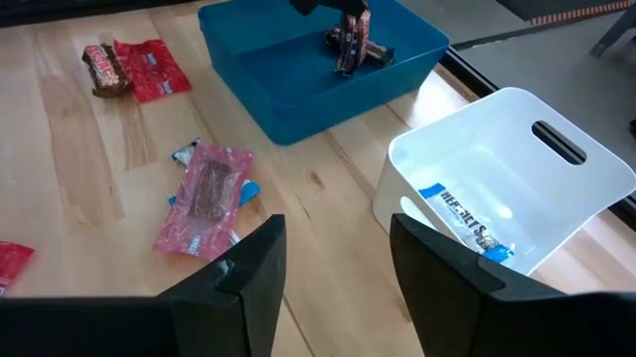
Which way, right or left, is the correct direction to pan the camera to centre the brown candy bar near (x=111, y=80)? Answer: left
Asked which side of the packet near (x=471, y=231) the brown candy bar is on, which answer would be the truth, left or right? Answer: left
